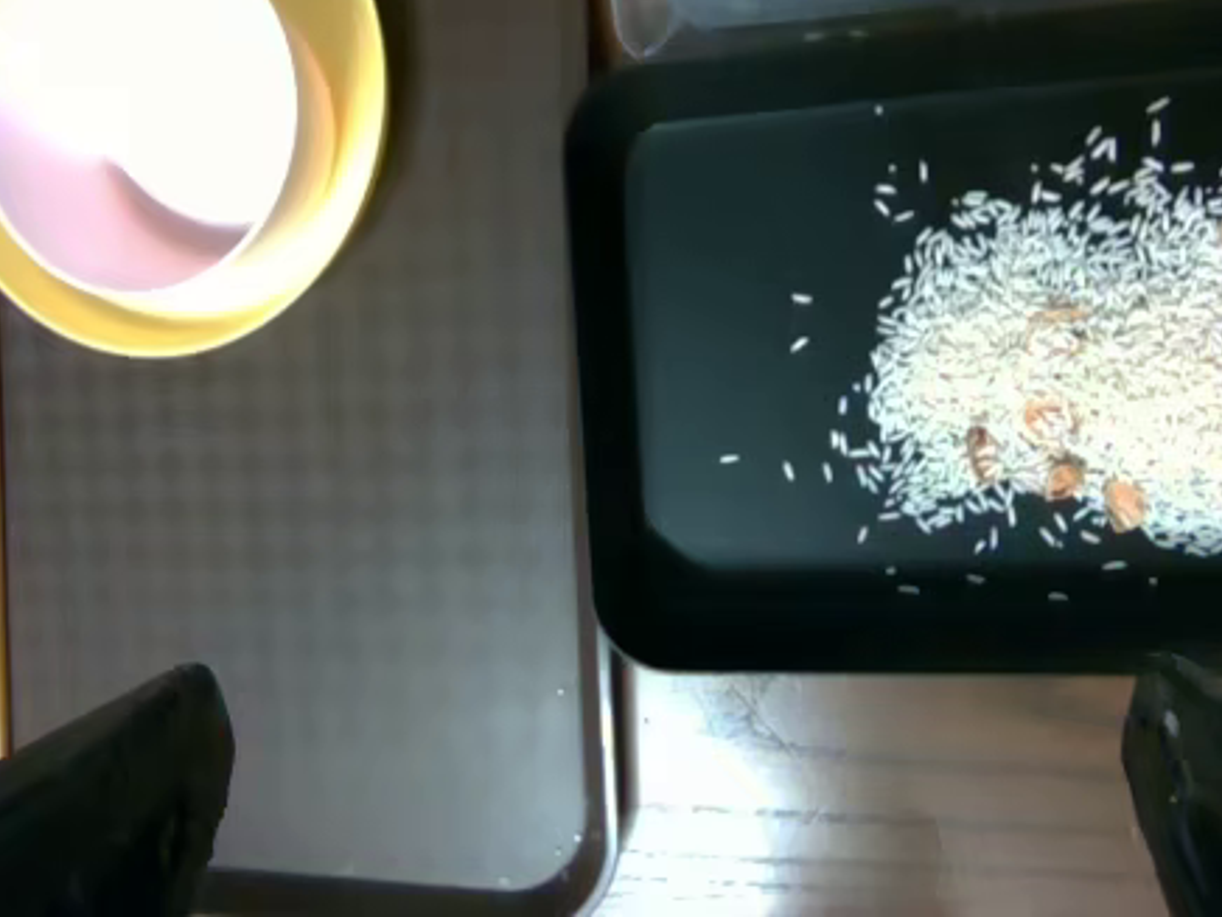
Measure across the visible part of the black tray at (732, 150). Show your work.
Real size ~ 19.5 cm
Edges: (1066, 15), (1066, 668)
Apparent size = 668 - 15 = 653 px
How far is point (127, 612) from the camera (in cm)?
36.1
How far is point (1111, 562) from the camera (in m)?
0.292
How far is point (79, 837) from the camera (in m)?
0.074
